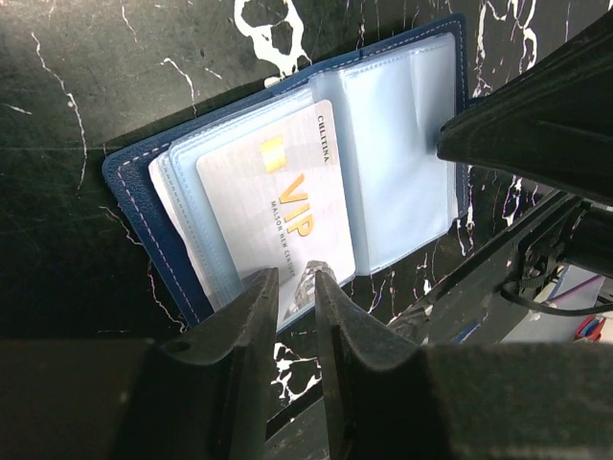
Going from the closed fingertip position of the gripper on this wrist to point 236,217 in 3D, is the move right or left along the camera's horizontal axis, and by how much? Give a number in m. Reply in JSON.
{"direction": "left", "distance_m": 0.020}

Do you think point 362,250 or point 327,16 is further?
point 362,250

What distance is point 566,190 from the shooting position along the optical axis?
0.475 feet

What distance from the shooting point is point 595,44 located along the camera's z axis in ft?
0.397

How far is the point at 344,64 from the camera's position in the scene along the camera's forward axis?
5.59 inches

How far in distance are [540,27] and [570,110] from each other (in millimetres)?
138

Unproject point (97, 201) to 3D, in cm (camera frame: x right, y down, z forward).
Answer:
(-6.0, -0.9, 11.1)

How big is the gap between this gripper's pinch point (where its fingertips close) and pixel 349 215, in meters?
0.038

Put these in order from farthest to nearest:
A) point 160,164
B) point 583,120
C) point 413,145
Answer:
point 413,145 > point 583,120 > point 160,164

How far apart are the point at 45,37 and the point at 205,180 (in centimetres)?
5.3

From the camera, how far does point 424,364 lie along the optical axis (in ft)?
0.129

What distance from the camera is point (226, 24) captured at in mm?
116

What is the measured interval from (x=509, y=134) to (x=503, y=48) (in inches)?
3.90

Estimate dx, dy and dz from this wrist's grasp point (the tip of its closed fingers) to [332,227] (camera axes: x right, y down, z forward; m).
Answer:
(0.016, -0.020, 0.009)

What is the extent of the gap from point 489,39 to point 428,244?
119 mm

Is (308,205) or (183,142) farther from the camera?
(308,205)

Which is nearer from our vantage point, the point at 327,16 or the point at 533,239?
the point at 327,16

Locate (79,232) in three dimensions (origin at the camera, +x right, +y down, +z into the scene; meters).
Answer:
(-0.065, 0.000, 0.111)

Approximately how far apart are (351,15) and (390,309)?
162mm

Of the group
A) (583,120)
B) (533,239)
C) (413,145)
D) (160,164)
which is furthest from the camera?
(533,239)

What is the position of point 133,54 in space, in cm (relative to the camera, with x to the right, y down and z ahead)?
(-4.6, -5.0, 10.4)

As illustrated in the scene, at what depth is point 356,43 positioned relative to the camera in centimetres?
14.8

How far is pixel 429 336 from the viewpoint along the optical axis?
28.7 centimetres

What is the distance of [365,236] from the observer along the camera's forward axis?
0.564 ft

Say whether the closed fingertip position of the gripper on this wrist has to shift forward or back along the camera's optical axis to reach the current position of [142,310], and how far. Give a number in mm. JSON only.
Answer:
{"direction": "back", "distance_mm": 18}

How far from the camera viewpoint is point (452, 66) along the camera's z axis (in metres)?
0.169

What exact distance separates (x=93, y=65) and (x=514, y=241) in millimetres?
335
